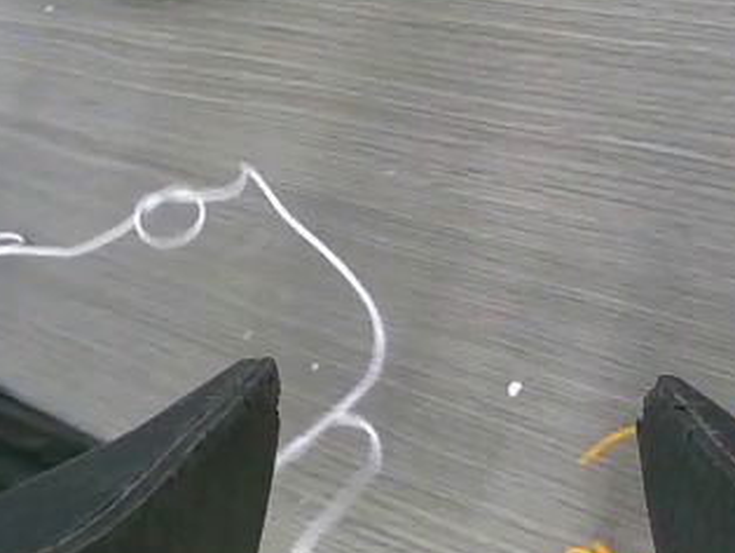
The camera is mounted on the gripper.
Please tell me the depth of pixel 111,289 as seen from the camera. Roughly is fine.
0.41 m

Please tell me the depth of pixel 712,41 as seen from the camera. Roughly is fine.
0.30 m

Please tell me the depth of pixel 427,544 as seen from the camera. Roughly is fine.
0.31 m

Please tell me the depth of pixel 476,481 as seen from the camera. Roughly is fine.
0.31 m

